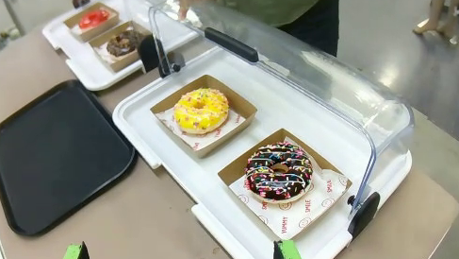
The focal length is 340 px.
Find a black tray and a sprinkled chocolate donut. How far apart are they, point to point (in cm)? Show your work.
Black tray: at (58, 151), depth ≈ 62.7 cm
Sprinkled chocolate donut: at (279, 170), depth ≈ 45.6 cm
Difference in the image plane ≈ 37.9 cm
Depth difference = 62.7 - 45.6 = 17.1 cm
Distance = sqrt(difference in the image plane^2 + depth difference^2) = sqrt(37.9^2 + 17.1^2) = 41.6 cm
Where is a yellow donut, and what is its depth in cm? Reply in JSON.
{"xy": [201, 111], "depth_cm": 54.2}
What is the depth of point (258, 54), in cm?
39.7
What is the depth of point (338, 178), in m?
0.432
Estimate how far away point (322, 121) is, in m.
0.512
